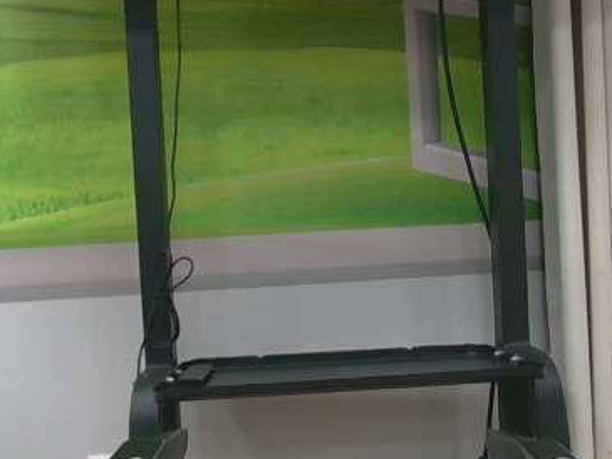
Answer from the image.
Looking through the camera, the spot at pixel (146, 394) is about 82 cm away.
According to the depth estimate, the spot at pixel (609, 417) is 93 cm from the camera.
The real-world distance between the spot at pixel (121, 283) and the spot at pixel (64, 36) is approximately 40 cm.
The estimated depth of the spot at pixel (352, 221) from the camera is 107 cm.
